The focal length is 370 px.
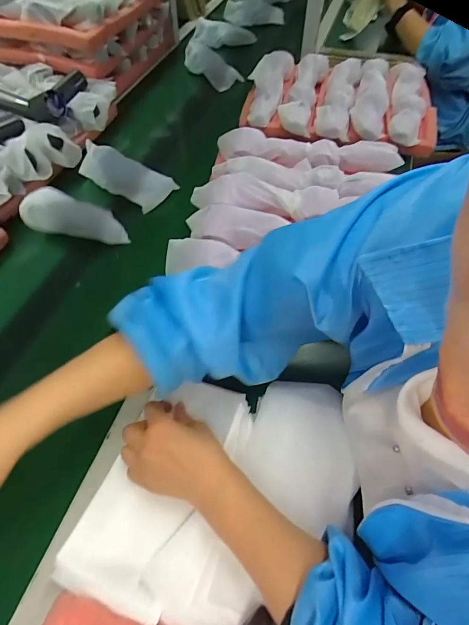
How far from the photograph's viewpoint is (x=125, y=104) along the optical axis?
1040mm

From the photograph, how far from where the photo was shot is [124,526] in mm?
381

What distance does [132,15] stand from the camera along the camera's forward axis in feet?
3.436

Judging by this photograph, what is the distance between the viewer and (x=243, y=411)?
445mm

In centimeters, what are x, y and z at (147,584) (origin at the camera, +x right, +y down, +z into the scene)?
(-8.1, 25.1, 34.1)

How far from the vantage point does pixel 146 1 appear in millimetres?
1105

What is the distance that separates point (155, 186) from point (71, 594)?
642 millimetres

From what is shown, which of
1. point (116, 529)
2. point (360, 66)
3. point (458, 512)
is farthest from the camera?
point (360, 66)

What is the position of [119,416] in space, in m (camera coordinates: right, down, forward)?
(-0.144, 0.131, 0.464)

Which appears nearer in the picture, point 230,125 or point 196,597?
point 196,597

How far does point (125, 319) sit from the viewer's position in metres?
0.344

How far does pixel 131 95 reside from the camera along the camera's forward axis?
1.062 metres

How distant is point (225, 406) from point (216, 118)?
985 millimetres

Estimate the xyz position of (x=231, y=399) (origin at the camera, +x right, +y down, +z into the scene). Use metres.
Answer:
(-0.003, 0.108, 0.456)

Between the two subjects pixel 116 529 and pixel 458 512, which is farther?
pixel 116 529

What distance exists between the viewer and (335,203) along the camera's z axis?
2.048ft

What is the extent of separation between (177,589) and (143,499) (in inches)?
3.65

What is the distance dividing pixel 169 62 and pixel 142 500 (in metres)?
1.481

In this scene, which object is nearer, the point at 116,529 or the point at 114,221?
the point at 116,529

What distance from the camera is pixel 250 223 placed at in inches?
22.70

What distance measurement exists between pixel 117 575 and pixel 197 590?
0.080 metres

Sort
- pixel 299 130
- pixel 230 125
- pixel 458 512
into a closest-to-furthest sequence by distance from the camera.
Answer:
pixel 458 512
pixel 299 130
pixel 230 125

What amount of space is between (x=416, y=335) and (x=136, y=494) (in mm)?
329
